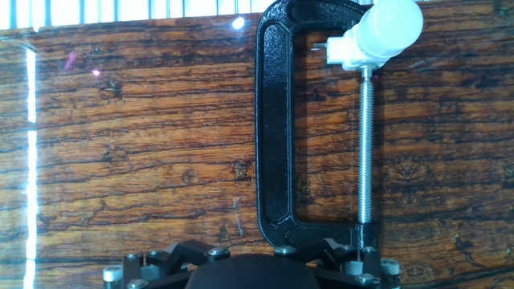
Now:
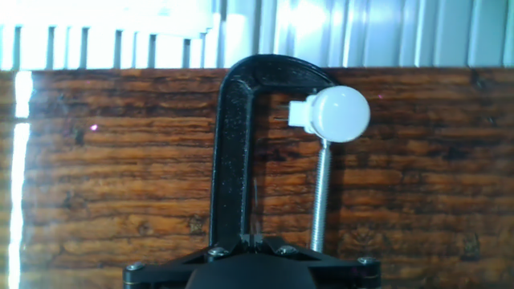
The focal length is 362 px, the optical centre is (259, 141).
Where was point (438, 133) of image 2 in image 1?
[469, 63]
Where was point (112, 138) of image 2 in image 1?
[151, 89]
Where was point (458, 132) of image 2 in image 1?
[488, 61]
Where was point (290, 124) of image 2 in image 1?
[328, 61]
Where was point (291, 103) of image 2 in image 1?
[329, 39]
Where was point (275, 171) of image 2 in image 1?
[315, 111]
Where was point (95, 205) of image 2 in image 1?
[137, 158]
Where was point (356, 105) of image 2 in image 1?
[410, 14]
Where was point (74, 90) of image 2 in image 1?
[109, 43]
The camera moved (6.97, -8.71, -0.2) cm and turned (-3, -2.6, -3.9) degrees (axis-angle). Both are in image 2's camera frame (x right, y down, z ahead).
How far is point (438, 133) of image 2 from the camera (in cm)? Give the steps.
Match in image 1: (469, 63)
Lens distortion: small
Corrected for the turn = (469, 63) rotated by (3, 2.6, 3.9) degrees = (500, 56)
Parallax in y = 56 − 133 = -77 px
Pixels from centre = 56 − 141 = -85 px
Depth = (focal length × move down − pixels from centre × move ahead) / parallax = (362 × (-8.71) − (-85) × (-0.2)) / (-77) = (-3153.02 − 17) / (-77) = -3170.02 / (-77) = 41.2 cm
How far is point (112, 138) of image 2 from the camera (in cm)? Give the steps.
Match in image 1: (151, 89)
Lens distortion: small
Corrected for the turn = (151, 89) rotated by (3, 2.6, 3.9) degrees = (172, 64)
Parallax in y = 64 − 138 = -74 px
Pixels from centre = 64 − 141 = -77 px
Depth = (focal length × move down − pixels from centre × move ahead) / parallax = (362 × (-8.71) − (-77) × (-0.2)) / (-74) = (-3153.02 − 15.4) / (-74) = -3168.42 / (-74) = 42.8 cm
